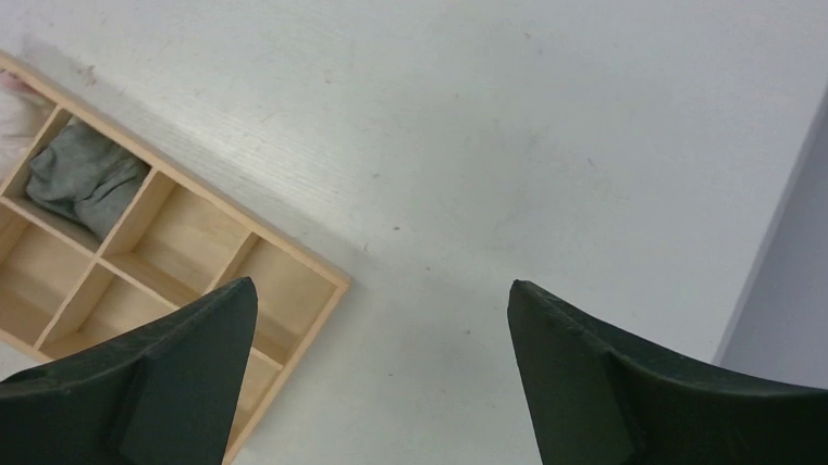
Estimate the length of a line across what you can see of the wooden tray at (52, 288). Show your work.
Real size ≈ 16.7 cm
Opposite edges: (24, 353), (154, 152)
Size in the image = √((154 − 24)² + (353 − 152)²) = 239 px
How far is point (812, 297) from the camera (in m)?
0.397
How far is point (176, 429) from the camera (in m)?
0.093
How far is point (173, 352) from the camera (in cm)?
9.1
